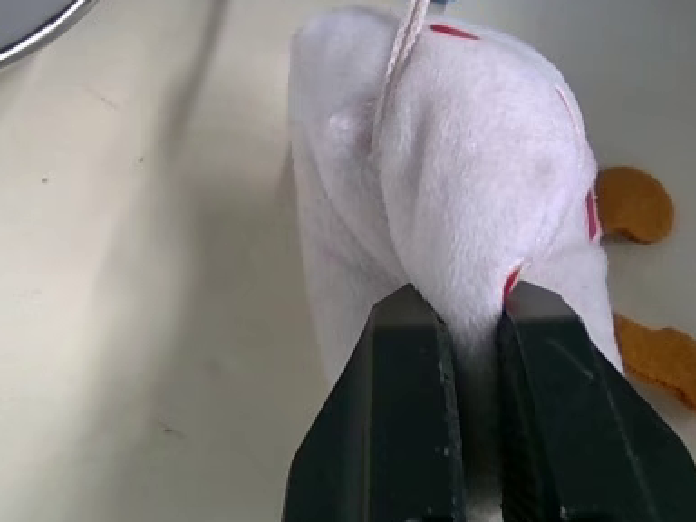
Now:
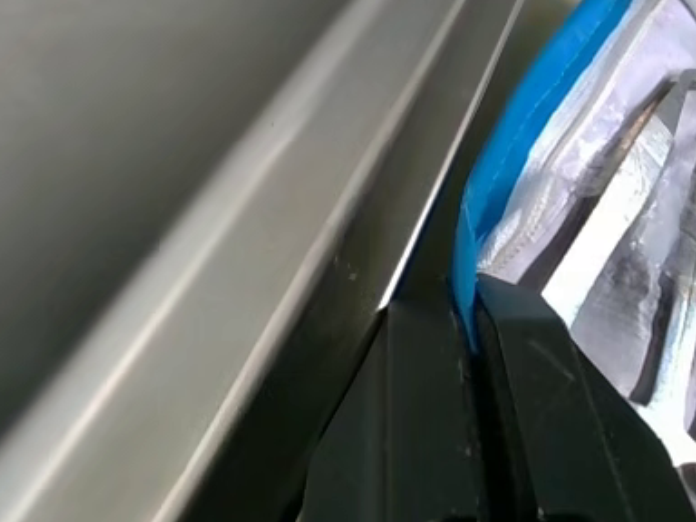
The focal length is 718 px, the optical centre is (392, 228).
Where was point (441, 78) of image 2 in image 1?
out of view
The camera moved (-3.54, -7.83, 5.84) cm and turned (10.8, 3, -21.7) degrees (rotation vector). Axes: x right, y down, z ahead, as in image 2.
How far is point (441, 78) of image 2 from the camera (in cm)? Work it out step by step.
Match in image 1: out of view, so can't triangulate
Depth ≈ 12.3 cm
